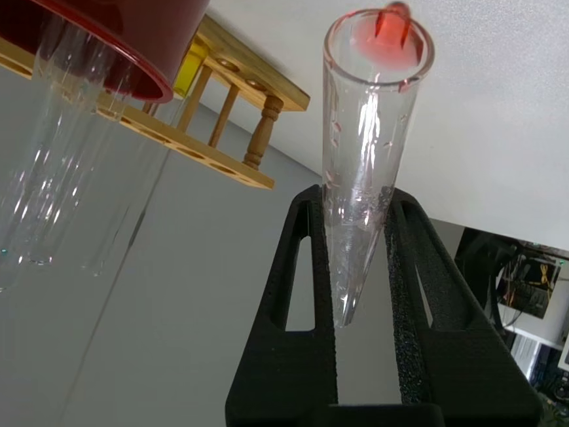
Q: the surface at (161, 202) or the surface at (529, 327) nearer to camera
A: The surface at (161, 202).
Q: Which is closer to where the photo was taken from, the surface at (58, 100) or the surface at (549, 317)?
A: The surface at (58, 100).
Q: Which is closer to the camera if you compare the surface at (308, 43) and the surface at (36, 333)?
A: The surface at (308, 43).
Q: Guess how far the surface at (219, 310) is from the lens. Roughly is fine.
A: 25 in.
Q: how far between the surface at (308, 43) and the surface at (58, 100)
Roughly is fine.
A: 6 in.
